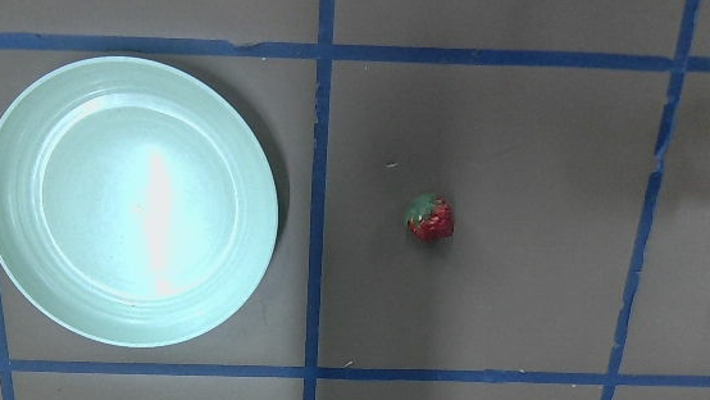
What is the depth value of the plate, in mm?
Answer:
422 millimeters.
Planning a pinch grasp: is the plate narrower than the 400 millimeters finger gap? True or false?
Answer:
True.
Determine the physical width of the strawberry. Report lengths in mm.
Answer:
31 millimeters.
